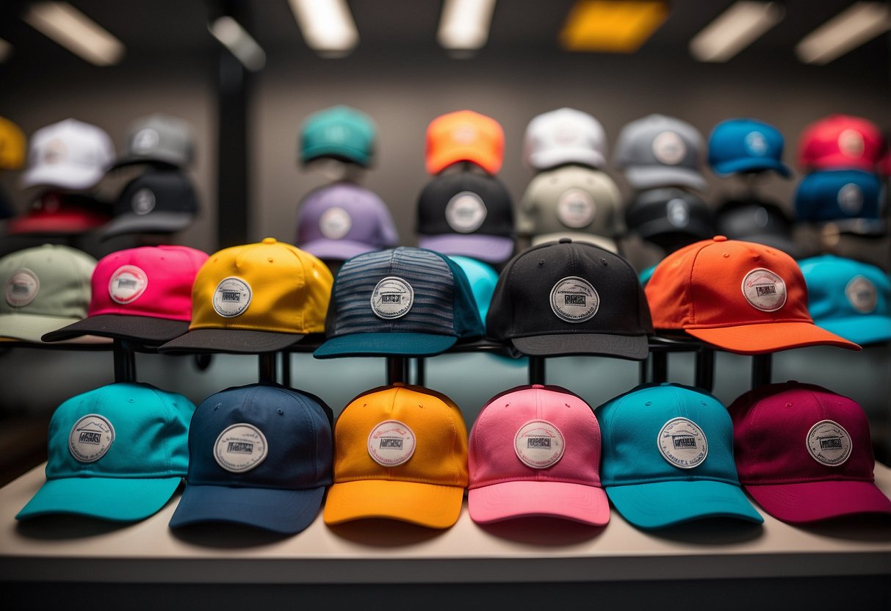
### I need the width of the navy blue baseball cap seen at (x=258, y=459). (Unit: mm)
The navy blue baseball cap seen at (x=258, y=459) is approximately 165 mm in width.

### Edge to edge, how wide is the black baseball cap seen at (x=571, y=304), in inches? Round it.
The estimated width of the black baseball cap seen at (x=571, y=304) is 7 in.

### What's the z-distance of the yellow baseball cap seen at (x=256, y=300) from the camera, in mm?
Measured from the camera, the yellow baseball cap seen at (x=256, y=300) is 784 mm away.

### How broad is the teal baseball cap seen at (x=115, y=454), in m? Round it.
The width across the teal baseball cap seen at (x=115, y=454) works out to 0.15 m.

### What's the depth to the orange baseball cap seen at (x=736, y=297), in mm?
The orange baseball cap seen at (x=736, y=297) sits 768 mm from the camera.

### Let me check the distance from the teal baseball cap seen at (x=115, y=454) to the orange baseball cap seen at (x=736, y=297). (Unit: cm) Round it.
From the teal baseball cap seen at (x=115, y=454) to the orange baseball cap seen at (x=736, y=297) it is 70 cm.

